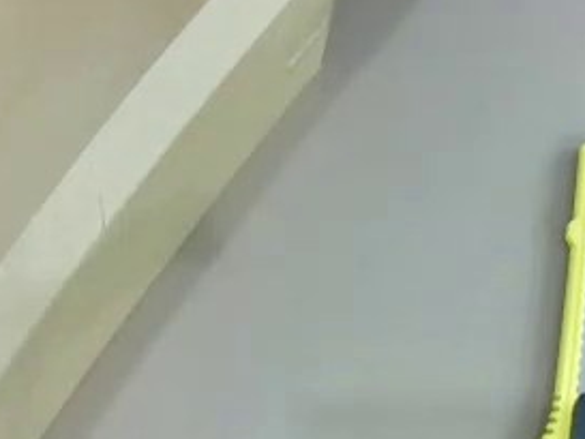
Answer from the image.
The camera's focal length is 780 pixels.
The distance from the camera to point <193, 69> is 18.5 cm.
Given point <114, 382> and point <206, 78>, the farther one from the lens is point <114, 382>.
In camera coordinates, point <468, 133> has a depth of 27.4 cm.
Point <399, 307> has a depth from the camera of 26.1 cm.
Point <178, 386> lies at roughly 25.4 cm from the camera.
Measured in 3D, the distance from point <399, 307> to point <206, 78> is 11.4 cm.
Judging by eye, point <88, 22> is 28.0 cm from the camera.
